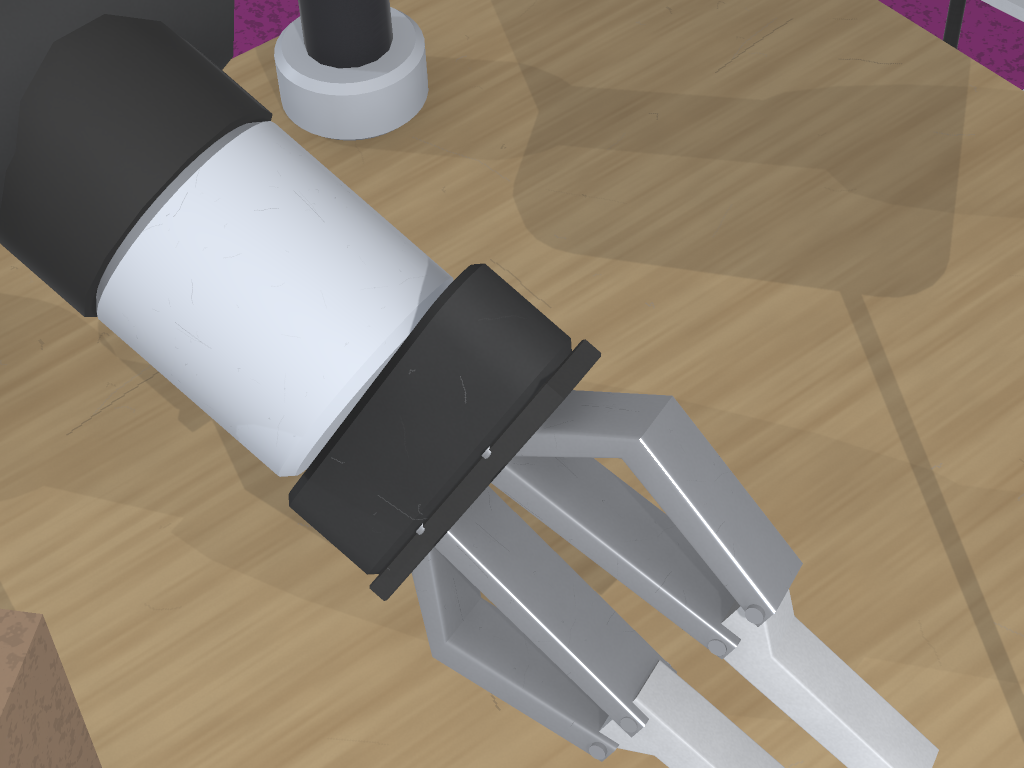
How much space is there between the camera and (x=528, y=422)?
0.42 m

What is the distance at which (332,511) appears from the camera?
0.46 m

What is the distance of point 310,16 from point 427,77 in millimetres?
75

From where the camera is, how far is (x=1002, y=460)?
73.5 cm

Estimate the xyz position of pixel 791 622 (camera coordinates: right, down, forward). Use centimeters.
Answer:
(6.8, 5.8, 43.9)

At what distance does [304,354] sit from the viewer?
0.42 metres

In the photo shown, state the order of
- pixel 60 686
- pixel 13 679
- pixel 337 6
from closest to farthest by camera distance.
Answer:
pixel 13 679
pixel 60 686
pixel 337 6

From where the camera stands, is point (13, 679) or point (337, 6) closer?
point (13, 679)

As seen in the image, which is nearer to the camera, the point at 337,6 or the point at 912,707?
the point at 912,707

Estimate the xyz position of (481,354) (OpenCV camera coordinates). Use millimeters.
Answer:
(-7, -7, 419)

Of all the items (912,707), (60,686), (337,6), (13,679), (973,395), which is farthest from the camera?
(337,6)

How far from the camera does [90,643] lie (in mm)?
689

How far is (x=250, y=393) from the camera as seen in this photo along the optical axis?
1.402 ft

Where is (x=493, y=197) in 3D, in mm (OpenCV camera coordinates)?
(-9, -87, 849)

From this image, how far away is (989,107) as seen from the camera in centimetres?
88.2

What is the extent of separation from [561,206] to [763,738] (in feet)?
0.96

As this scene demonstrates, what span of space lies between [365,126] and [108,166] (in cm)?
45.5

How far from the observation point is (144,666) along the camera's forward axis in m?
0.68

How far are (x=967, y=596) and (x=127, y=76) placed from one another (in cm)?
40.4

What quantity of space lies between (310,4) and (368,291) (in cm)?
44.6

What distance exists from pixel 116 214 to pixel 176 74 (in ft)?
0.12

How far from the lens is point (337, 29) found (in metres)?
0.84

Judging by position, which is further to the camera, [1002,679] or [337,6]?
[337,6]
